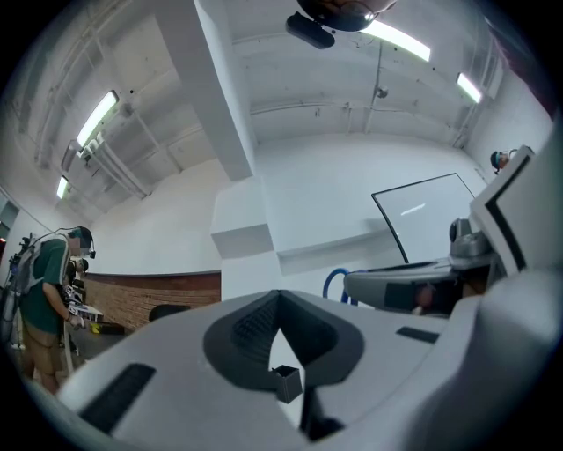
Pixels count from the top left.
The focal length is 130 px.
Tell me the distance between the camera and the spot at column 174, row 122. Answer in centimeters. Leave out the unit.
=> 123.8
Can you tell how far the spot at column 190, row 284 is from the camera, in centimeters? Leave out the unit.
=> 101.0
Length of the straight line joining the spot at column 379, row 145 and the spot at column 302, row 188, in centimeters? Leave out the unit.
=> 153.8
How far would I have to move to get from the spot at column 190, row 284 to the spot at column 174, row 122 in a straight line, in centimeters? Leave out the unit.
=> 205.3
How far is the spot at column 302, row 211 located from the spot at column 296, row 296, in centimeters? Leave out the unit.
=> 99.1
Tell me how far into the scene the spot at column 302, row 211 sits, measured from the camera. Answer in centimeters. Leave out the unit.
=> 105.8
